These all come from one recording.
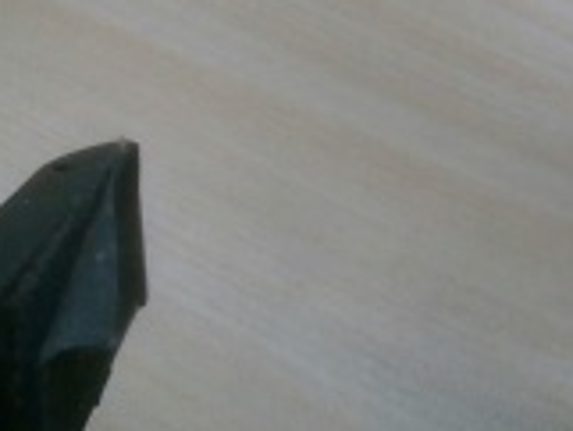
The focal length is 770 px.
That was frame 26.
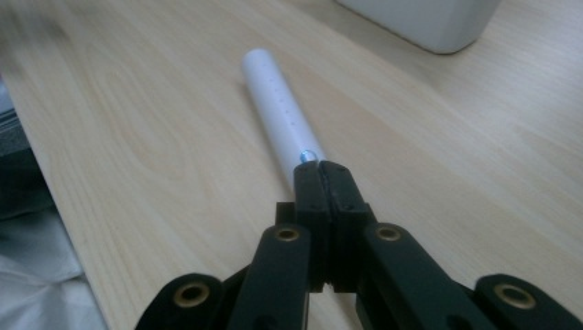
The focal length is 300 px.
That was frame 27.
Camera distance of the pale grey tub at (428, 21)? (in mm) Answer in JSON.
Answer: {"value_mm": 232}
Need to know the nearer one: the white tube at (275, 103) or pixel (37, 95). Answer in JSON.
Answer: {"value": "white tube at (275, 103)"}
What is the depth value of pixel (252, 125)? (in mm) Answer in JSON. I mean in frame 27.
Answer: {"value_mm": 204}
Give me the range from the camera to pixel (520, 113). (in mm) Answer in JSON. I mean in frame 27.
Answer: {"value_mm": 212}
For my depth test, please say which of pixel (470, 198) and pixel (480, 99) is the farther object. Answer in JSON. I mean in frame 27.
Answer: {"value": "pixel (480, 99)"}
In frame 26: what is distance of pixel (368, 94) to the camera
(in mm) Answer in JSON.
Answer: {"value_mm": 176}
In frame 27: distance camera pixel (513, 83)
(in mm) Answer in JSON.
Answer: {"value_mm": 230}
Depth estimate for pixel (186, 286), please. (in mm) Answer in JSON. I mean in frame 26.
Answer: {"value_mm": 158}
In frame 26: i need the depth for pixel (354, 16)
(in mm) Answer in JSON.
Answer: {"value_mm": 188}
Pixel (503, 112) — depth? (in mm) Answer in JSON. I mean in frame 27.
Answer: {"value_mm": 212}
